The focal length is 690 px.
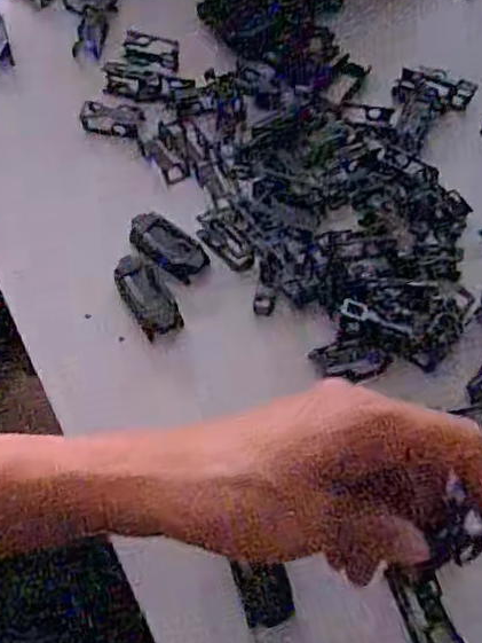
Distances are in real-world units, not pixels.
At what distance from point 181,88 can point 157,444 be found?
284 mm

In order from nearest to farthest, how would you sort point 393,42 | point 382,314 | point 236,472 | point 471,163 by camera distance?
1. point 236,472
2. point 382,314
3. point 471,163
4. point 393,42

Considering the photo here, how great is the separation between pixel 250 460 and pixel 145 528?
49mm

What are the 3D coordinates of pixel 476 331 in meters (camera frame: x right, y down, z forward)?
(0.128, 0.005, 0.387)

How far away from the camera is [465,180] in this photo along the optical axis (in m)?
0.439

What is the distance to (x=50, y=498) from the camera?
0.256m

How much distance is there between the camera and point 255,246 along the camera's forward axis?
403 mm

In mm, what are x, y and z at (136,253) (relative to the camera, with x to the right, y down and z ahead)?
(-60, -39, 395)

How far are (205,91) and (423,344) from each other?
222 mm

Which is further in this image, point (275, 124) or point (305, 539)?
point (275, 124)

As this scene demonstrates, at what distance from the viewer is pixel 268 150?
439mm

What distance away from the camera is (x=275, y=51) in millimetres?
478

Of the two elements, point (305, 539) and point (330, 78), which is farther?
point (330, 78)

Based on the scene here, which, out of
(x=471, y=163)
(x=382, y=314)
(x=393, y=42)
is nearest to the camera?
(x=382, y=314)

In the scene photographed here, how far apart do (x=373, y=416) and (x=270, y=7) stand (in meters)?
0.359

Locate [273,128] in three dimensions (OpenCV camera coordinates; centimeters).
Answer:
(2.1, -12.7, 44.9)

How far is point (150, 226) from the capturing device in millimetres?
399

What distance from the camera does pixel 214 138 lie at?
443 mm

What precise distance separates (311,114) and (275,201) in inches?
3.20

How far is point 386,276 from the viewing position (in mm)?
393

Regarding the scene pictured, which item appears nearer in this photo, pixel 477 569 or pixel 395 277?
pixel 477 569

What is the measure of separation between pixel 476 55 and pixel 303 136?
16.3cm

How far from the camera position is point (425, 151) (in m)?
0.451
